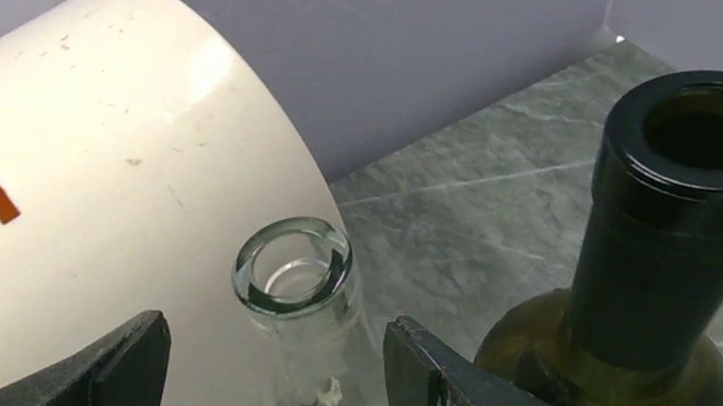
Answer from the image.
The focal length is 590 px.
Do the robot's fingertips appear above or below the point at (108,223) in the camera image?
Below
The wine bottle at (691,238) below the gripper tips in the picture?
No
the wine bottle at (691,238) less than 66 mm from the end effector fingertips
No
